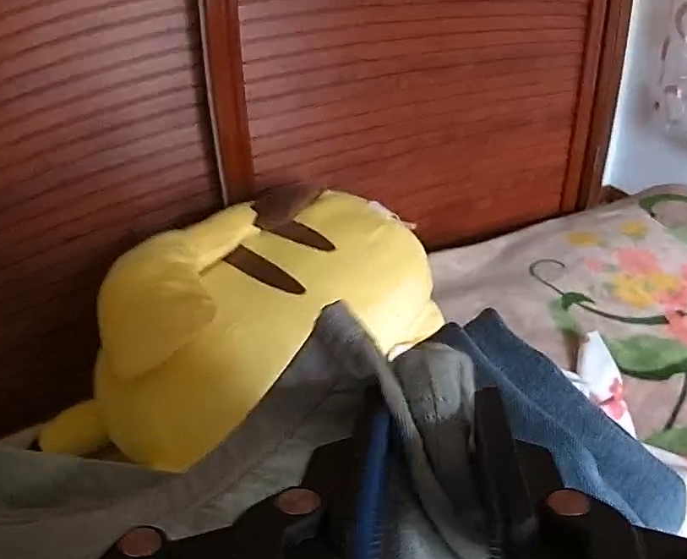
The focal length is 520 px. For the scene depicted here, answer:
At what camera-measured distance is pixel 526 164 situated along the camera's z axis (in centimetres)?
99.7

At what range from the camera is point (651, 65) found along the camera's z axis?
159.1 centimetres

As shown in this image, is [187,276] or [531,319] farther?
[531,319]

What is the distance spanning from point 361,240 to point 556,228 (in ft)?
1.260

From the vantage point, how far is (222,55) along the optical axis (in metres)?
0.630

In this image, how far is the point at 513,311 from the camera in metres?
0.634

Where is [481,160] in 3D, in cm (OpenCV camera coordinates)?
(24.7, -21.8, 93.9)

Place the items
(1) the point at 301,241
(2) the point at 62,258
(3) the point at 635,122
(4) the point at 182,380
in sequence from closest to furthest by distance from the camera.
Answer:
(4) the point at 182,380 < (1) the point at 301,241 < (2) the point at 62,258 < (3) the point at 635,122

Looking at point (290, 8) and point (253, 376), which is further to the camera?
point (290, 8)

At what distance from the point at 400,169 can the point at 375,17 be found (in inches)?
10.21

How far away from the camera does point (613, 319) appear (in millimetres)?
631

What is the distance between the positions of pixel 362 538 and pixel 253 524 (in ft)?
0.053

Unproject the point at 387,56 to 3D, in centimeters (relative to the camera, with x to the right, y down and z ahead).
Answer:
(5.7, -32.7, 74.0)

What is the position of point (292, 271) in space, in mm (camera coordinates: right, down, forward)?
(-52, -8, 544)

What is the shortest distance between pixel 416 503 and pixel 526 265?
0.661 meters

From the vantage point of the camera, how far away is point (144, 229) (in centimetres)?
71.3

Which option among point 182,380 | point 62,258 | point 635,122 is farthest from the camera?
point 635,122

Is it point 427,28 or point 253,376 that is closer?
point 253,376

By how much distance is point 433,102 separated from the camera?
822 mm

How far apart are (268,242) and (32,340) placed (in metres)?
0.430

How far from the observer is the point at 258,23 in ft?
2.066

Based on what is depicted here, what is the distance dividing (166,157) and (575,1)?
0.752 meters

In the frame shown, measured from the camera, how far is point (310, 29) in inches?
26.23
